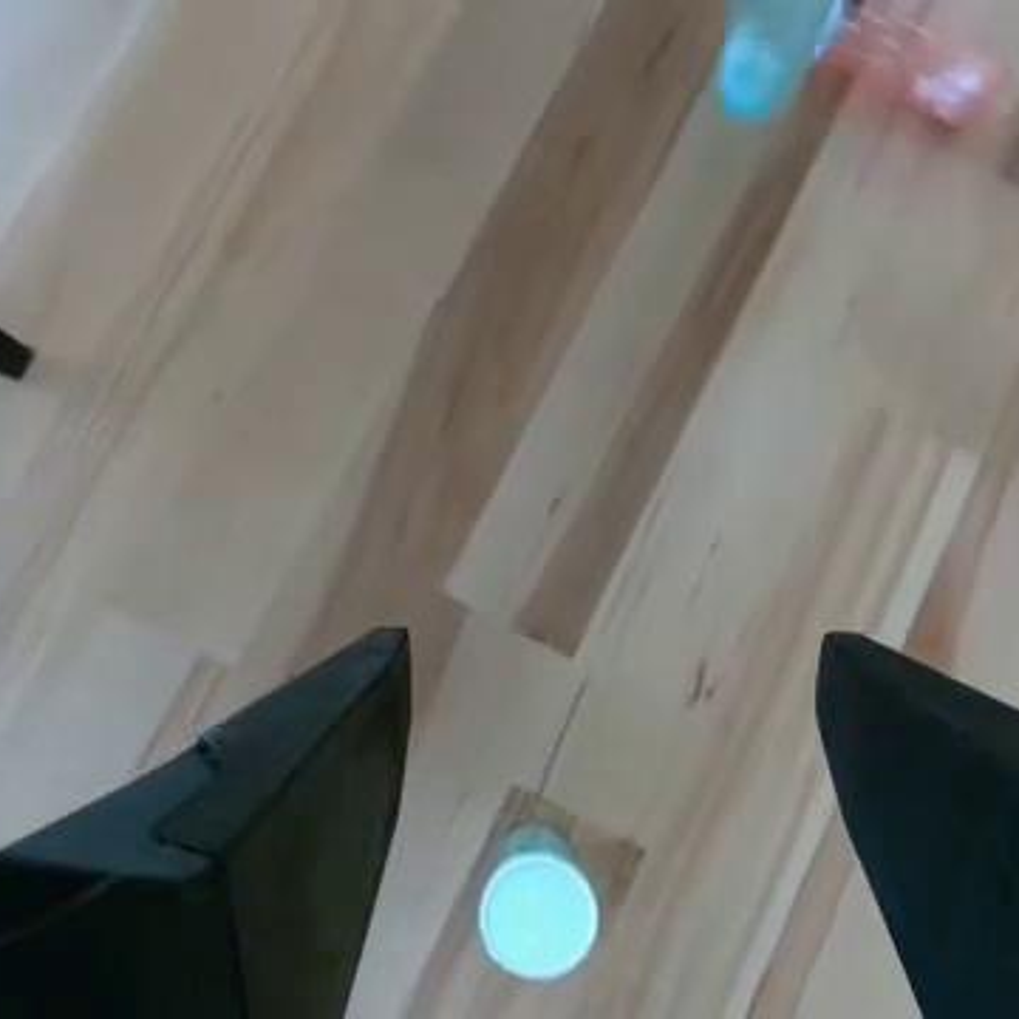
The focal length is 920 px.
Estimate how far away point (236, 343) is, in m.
0.285
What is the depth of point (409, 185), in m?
0.296
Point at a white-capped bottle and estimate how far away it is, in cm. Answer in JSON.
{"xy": [542, 912], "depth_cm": 20.5}
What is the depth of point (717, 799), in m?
0.268
